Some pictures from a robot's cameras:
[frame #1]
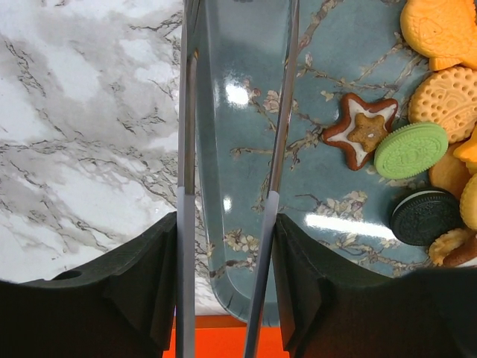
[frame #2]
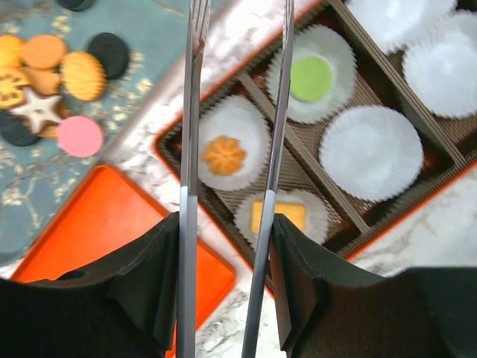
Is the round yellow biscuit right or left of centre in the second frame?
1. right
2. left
2. left
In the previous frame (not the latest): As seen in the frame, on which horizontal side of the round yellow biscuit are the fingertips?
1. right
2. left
2. left
